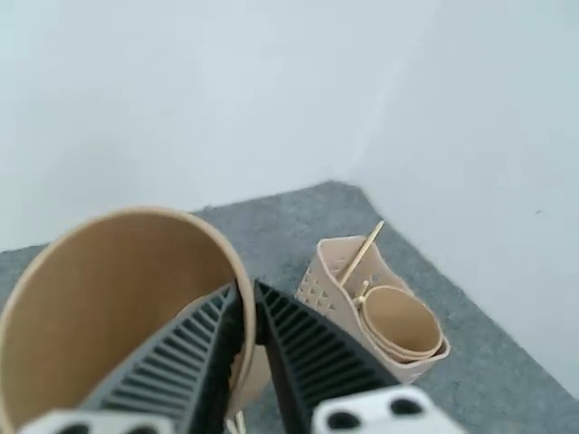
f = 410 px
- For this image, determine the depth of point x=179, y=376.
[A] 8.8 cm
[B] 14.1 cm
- A
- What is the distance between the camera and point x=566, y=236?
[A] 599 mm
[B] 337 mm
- A
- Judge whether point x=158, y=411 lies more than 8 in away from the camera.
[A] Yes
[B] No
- B
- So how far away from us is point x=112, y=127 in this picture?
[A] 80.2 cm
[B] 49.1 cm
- B
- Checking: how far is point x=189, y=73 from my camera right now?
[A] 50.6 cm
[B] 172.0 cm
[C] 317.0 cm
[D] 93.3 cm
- A
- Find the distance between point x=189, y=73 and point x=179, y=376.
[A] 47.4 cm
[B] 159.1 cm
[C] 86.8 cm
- A
